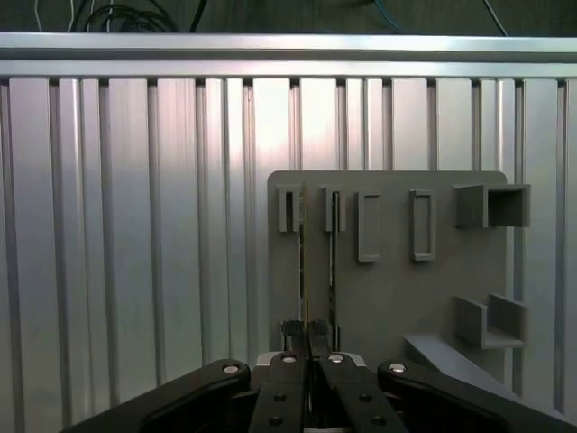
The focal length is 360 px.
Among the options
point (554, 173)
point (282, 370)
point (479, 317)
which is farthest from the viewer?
point (554, 173)

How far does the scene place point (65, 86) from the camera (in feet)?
0.959

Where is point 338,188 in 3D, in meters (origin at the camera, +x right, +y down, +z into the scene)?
(0.039, -0.025, 0.273)

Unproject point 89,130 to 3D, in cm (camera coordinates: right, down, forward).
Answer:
(-16.6, -7.6, 29.5)

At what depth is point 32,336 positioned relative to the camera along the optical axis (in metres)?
0.295

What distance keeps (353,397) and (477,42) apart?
1.096ft

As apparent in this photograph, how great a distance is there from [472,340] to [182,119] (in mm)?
297

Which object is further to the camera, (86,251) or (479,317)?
(86,251)

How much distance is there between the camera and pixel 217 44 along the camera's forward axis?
0.970 ft

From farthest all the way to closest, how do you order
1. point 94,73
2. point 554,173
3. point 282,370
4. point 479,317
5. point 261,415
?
point 554,173
point 94,73
point 479,317
point 282,370
point 261,415

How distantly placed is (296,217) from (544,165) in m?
0.232

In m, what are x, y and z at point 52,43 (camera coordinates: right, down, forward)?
(-0.193, -0.146, 0.288)

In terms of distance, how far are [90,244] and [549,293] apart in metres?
0.405

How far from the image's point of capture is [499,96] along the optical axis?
0.311m

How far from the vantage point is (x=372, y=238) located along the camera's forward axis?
290mm

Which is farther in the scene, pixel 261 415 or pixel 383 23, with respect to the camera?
pixel 383 23

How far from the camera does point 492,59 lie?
0.313 meters

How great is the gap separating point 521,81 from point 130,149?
1.141ft

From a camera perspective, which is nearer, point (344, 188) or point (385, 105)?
point (344, 188)

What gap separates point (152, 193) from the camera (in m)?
0.301

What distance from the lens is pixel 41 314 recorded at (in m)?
0.295

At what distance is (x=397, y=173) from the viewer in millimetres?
297

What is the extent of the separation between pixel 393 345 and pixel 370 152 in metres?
0.166
